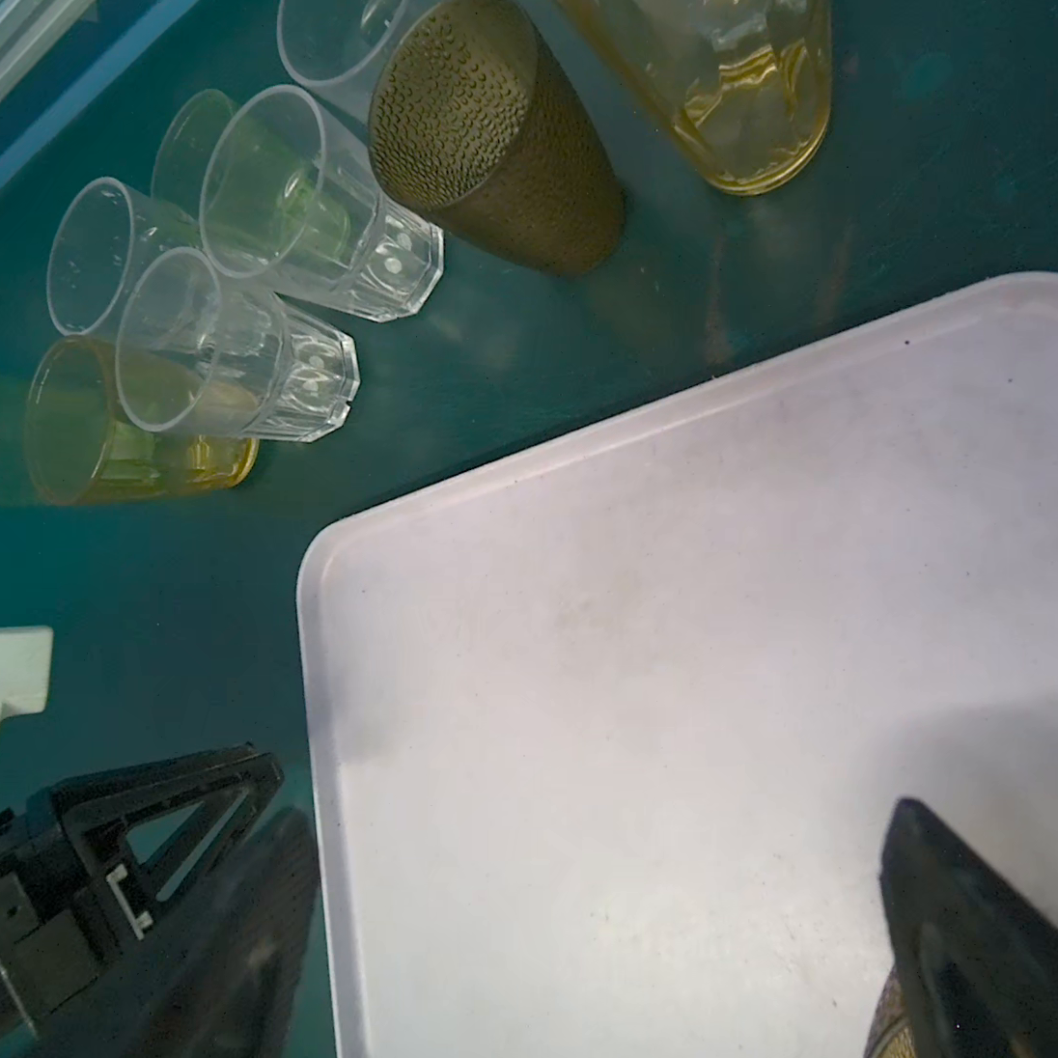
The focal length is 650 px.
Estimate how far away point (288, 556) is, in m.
0.380
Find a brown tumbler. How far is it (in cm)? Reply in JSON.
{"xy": [488, 153], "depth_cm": 22.4}
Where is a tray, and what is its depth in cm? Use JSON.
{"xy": [868, 575], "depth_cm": 24.0}
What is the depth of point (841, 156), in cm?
26.3
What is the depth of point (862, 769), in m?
0.233
